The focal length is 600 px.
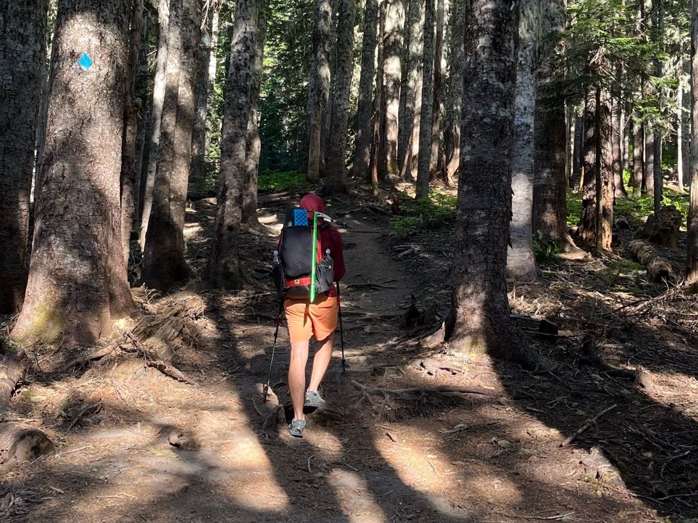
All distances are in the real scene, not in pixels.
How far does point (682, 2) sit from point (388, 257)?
14.3 meters

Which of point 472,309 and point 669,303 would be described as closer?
point 472,309

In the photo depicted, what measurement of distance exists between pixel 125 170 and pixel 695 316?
9.73 m

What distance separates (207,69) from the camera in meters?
24.9

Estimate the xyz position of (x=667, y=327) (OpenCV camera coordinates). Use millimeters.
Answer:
(4539, 944, 8489)

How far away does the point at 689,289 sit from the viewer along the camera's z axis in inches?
375

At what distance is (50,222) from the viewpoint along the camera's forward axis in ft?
21.4

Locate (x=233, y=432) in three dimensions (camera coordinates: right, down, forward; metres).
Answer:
(-0.98, 1.45, 5.07)

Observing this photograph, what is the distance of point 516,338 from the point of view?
6525 mm

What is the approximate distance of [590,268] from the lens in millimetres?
11869

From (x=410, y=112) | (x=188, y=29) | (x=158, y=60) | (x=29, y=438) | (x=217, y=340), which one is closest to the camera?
(x=29, y=438)

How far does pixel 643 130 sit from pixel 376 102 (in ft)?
43.3

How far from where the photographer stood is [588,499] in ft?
13.2

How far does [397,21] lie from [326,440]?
21778 millimetres

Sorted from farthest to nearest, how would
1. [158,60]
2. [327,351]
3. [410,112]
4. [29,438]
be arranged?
1. [410,112]
2. [158,60]
3. [327,351]
4. [29,438]

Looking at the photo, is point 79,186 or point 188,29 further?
point 188,29

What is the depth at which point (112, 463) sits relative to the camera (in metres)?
4.27

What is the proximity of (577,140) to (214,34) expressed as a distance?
17.8 m

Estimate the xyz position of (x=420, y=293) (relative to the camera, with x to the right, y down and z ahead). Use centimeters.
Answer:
(133, 59, 1111)

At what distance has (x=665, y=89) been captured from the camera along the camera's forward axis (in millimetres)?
15196

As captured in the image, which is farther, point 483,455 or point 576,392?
point 576,392

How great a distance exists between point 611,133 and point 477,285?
11.5m

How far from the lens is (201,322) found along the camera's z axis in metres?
8.83
